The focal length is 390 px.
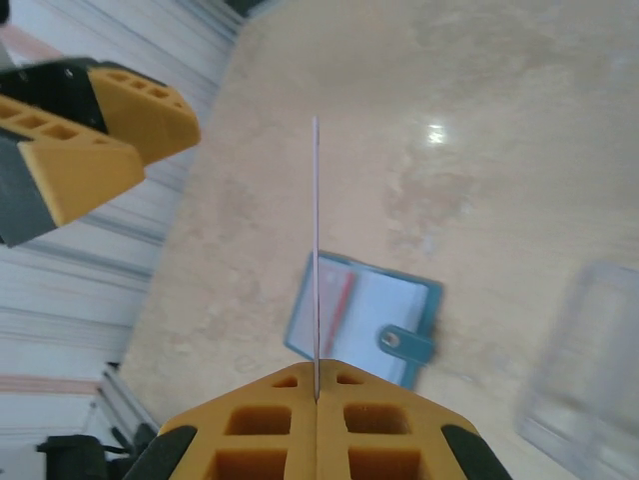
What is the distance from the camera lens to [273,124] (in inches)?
22.76

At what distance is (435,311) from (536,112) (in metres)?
0.17

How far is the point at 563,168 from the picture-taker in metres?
0.28

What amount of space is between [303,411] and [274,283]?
0.40 metres

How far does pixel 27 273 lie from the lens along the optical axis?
2.098 ft

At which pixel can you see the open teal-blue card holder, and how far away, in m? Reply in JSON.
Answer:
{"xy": [369, 320], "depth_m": 0.346}

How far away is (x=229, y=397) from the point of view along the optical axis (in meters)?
0.07

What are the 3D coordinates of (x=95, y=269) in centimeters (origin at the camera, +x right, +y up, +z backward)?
(-40.1, -5.8, -70.6)

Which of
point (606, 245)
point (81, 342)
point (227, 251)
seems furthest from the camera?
point (81, 342)

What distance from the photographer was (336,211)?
1.400ft

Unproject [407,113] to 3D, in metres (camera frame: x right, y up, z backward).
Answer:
(0.092, 0.126, -0.398)

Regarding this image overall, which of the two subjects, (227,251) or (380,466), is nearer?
(380,466)

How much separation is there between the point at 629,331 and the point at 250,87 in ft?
2.02

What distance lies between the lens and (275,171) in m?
0.54

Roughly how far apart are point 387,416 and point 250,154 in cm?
55.9

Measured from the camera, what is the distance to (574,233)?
0.26m

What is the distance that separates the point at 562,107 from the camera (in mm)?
292

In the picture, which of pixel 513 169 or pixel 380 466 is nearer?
pixel 380 466
